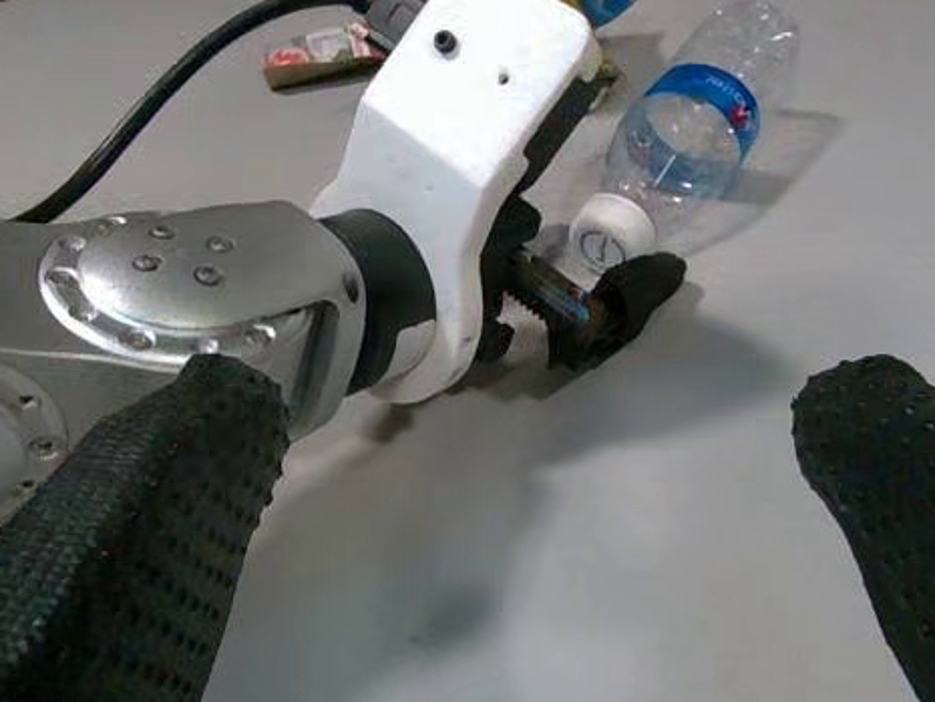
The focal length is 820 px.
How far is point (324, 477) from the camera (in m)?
0.249
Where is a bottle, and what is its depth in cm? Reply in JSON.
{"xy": [680, 149], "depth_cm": 33.0}
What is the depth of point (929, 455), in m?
0.077
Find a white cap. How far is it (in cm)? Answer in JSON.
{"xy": [612, 230], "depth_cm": 29.1}
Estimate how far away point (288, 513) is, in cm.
24.0
